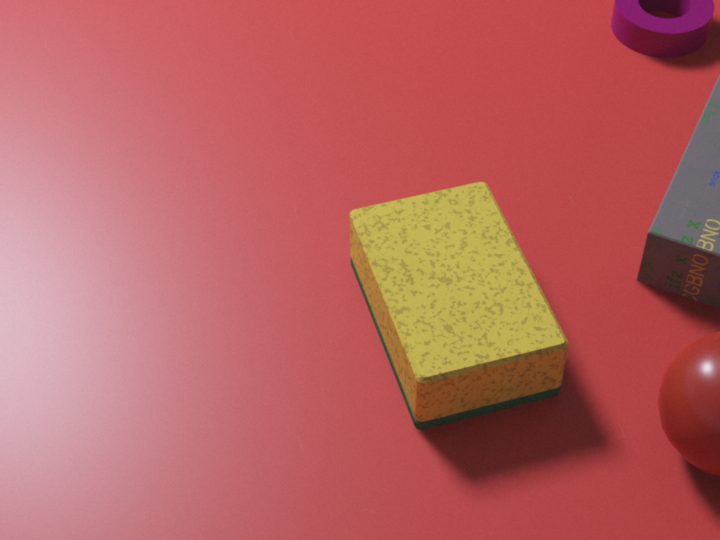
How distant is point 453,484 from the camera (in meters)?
0.597

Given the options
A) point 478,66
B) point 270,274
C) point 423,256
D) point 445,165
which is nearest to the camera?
point 423,256

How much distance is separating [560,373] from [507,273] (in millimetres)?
55

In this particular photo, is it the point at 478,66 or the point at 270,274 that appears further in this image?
the point at 478,66

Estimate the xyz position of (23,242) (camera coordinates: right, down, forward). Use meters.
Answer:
(-0.180, -0.014, 0.697)

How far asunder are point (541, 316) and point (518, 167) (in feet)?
0.480

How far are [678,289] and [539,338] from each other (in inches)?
4.16

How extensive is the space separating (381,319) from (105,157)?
20.6 cm

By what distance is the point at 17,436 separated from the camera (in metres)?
0.616

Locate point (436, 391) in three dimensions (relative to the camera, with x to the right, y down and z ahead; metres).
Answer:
(0.035, 0.056, 0.595)

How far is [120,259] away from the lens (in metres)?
0.689

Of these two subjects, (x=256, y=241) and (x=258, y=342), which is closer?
(x=258, y=342)

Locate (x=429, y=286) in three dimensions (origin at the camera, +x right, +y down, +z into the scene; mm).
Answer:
(33, 8, 623)

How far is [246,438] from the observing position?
61.4cm

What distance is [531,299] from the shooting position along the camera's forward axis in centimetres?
61.7

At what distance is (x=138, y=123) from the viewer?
759 millimetres

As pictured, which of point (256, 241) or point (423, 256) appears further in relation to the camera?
point (256, 241)

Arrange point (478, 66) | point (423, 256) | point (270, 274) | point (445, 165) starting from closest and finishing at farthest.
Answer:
point (423, 256), point (270, 274), point (445, 165), point (478, 66)

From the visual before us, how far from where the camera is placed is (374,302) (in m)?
0.645

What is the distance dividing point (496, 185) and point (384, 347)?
13.1cm

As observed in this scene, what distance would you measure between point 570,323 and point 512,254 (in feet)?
0.171

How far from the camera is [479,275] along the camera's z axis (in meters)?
0.627

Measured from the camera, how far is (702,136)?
69.3cm
